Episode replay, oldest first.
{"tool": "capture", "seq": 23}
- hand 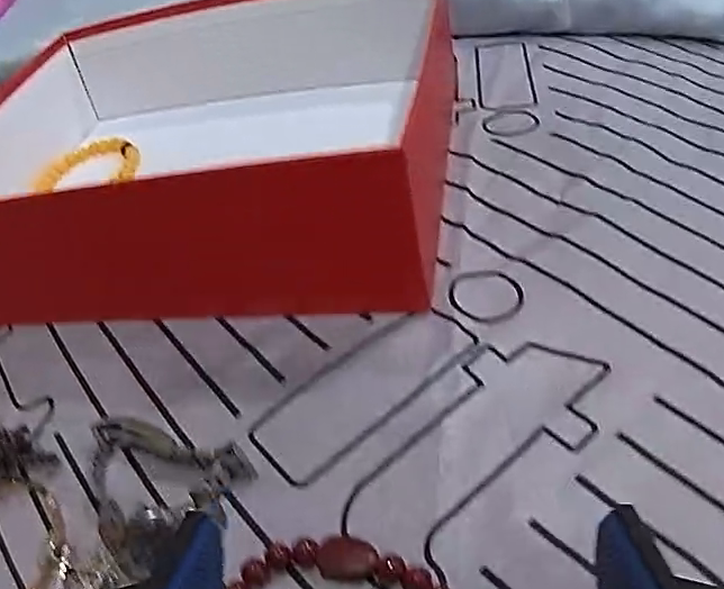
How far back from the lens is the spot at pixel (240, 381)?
In this image, the depth of the spot at pixel (240, 381) is roughly 23.1 centimeters.
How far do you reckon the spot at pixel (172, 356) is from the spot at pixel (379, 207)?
The Euclidean distance from the spot at pixel (172, 356) to the spot at pixel (379, 207) measures 9.5 centimeters.
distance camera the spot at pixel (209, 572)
In camera coordinates, the spot at pixel (209, 572) has a depth of 10.1 centimeters.
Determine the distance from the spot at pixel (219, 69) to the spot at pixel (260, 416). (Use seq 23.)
Taking depth into account, the spot at pixel (219, 69) and the spot at pixel (260, 416) are 23.5 centimeters apart.
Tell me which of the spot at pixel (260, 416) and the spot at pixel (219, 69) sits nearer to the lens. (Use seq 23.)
Between the spot at pixel (260, 416) and the spot at pixel (219, 69), the one that comes first in depth is the spot at pixel (260, 416).
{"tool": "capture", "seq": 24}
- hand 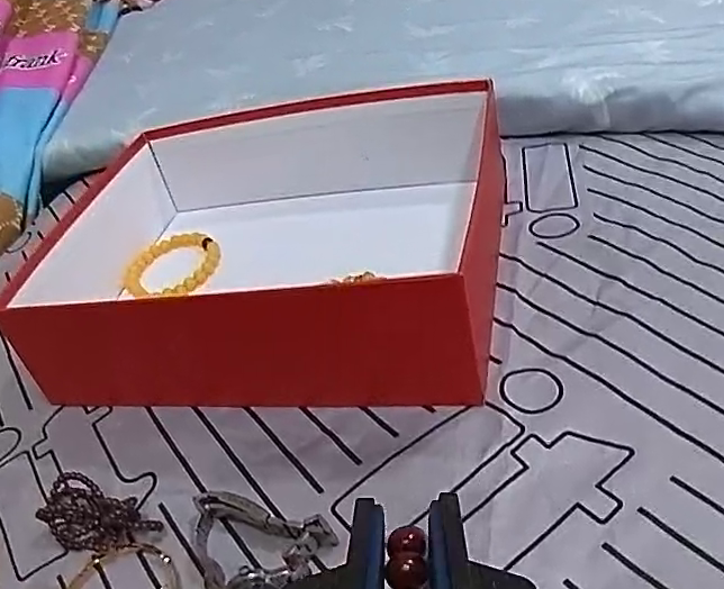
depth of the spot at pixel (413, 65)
From the viewpoint of this photo, the spot at pixel (413, 65) is 49.3 centimeters away.
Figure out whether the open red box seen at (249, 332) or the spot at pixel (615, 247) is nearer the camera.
Depth-wise, of the spot at pixel (615, 247) and the open red box seen at (249, 332), the nearer is the open red box seen at (249, 332).
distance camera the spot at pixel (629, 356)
The spot at pixel (629, 356) has a depth from the camera of 27.3 centimeters.
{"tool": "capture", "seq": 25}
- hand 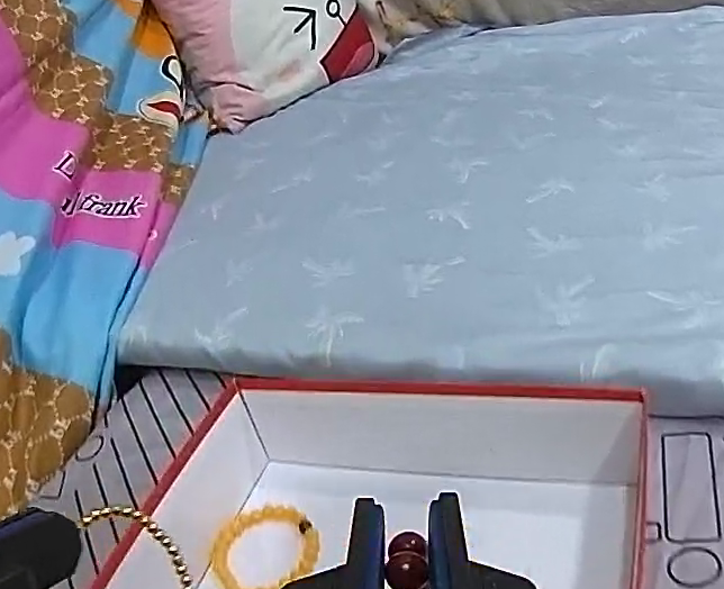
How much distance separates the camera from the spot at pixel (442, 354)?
The spot at pixel (442, 354) lies at roughly 41.6 centimeters from the camera.
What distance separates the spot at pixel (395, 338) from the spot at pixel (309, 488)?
distance from the spot at pixel (395, 338) to the spot at pixel (309, 488) is roughly 11.1 centimeters
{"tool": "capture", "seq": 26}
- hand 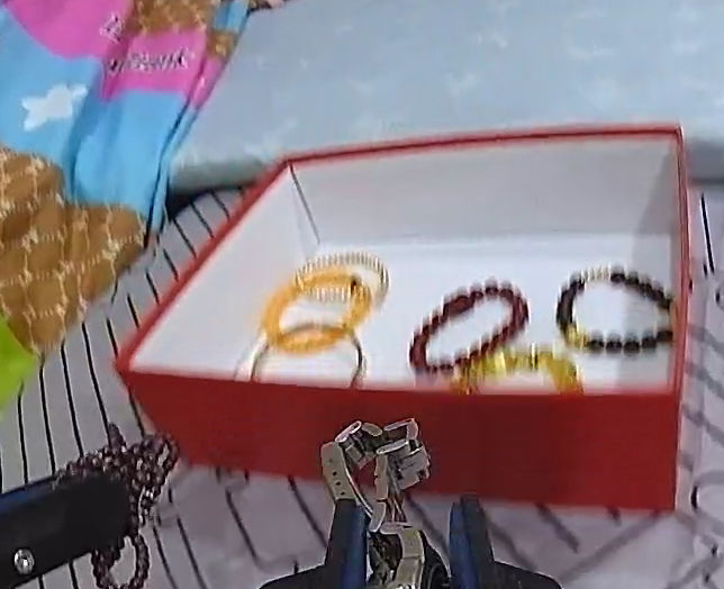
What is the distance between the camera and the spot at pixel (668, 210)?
Judging by eye, the spot at pixel (668, 210) is 33.9 centimeters from the camera.
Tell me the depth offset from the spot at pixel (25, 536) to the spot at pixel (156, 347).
The camera's distance to the spot at pixel (156, 347) is greater than its distance to the spot at pixel (25, 536) by 17.5 centimeters.
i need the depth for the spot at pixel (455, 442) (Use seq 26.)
The camera sees the spot at pixel (455, 442) at a depth of 23.3 centimeters.
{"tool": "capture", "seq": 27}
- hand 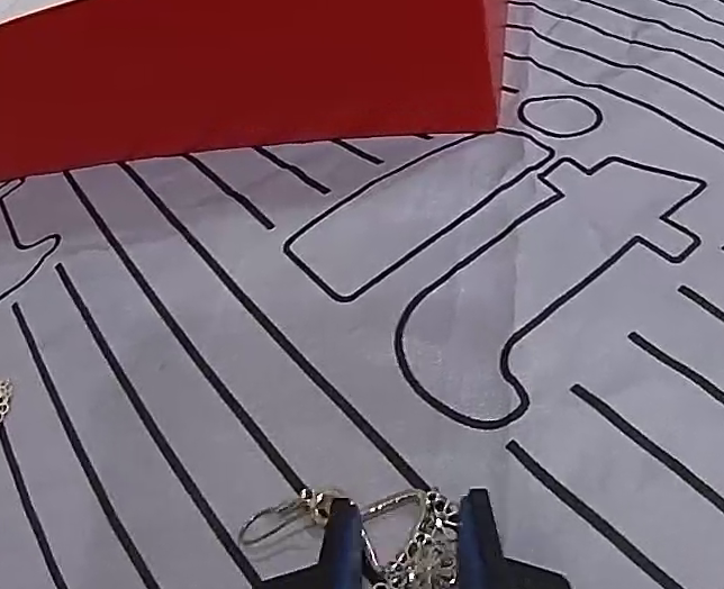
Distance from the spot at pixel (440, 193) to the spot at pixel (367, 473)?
The Euclidean distance from the spot at pixel (367, 473) to the spot at pixel (440, 193) measures 8.4 centimeters.
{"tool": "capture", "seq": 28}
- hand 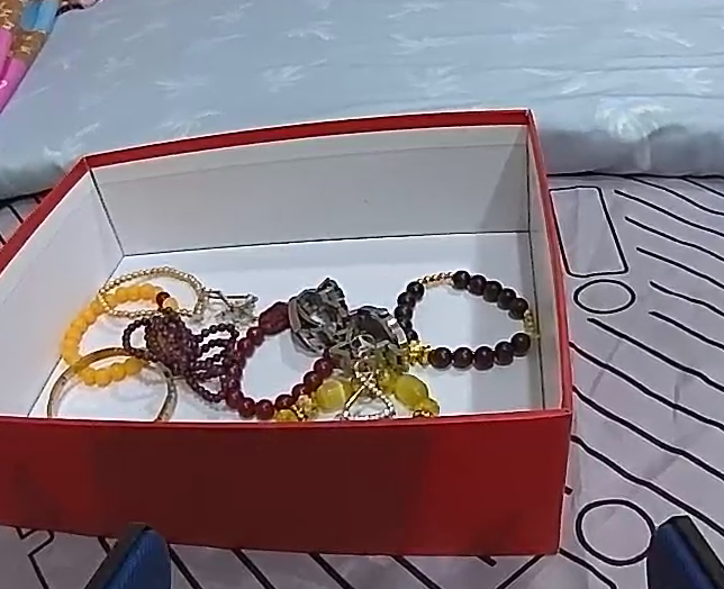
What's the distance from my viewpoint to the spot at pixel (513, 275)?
The camera is separated from the spot at pixel (513, 275) by 30.9 centimeters.
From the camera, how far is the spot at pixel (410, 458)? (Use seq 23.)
The camera sees the spot at pixel (410, 458) at a depth of 19.7 centimeters.
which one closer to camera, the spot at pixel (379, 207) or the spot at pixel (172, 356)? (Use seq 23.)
The nearer to the camera, of the spot at pixel (379, 207) and the spot at pixel (172, 356), is the spot at pixel (379, 207).
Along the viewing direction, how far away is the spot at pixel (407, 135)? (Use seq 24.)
The camera depth at the spot at pixel (407, 135) is 40.1 centimeters.
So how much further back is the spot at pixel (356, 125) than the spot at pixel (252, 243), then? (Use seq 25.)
The offset in depth of the spot at pixel (356, 125) relative to the spot at pixel (252, 243) is 21.3 centimeters.
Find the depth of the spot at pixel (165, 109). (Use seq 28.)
The depth of the spot at pixel (165, 109) is 44.6 centimeters.
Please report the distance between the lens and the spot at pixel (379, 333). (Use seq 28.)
The spot at pixel (379, 333) has a depth from the camera of 26.6 centimeters.
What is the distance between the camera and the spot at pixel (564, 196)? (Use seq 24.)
The camera is separated from the spot at pixel (564, 196) by 37.7 centimeters.
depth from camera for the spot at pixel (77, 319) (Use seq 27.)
The picture puts the spot at pixel (77, 319) at a depth of 18.7 centimeters.
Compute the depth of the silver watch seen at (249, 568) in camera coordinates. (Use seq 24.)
The silver watch seen at (249, 568) appears at a camera distance of 23.7 centimeters.
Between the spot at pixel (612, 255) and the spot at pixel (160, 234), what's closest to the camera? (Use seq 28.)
From the camera's viewpoint, the closer of the spot at pixel (612, 255) and the spot at pixel (160, 234) is the spot at pixel (612, 255).
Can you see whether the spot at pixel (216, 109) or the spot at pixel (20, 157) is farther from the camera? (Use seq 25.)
Out of the spot at pixel (216, 109) and the spot at pixel (20, 157), the one further from the camera is the spot at pixel (216, 109).
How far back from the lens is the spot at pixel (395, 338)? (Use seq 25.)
Looking through the camera, the spot at pixel (395, 338) is about 44.3 centimeters away.
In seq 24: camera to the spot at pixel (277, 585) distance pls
The camera sees the spot at pixel (277, 585) at a depth of 22.0 centimeters.
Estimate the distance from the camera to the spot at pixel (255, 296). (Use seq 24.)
The spot at pixel (255, 296) appears at a camera distance of 25.7 centimeters.
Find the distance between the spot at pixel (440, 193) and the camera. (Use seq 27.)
The spot at pixel (440, 193) sits 18.7 centimeters from the camera.
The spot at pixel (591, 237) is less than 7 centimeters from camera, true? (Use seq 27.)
No
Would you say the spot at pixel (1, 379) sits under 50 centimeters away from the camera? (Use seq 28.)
Yes
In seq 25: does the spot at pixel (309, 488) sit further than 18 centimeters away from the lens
Yes
